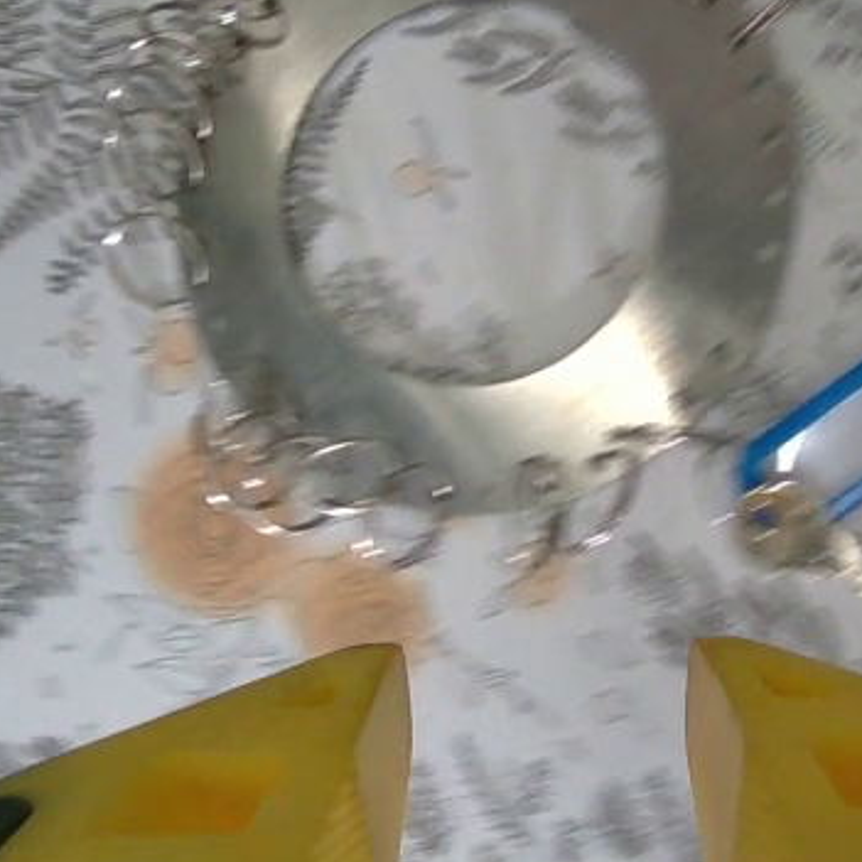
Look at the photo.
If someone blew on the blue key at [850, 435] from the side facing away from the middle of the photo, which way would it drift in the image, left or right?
Left.
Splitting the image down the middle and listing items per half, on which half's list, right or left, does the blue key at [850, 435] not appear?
Left.
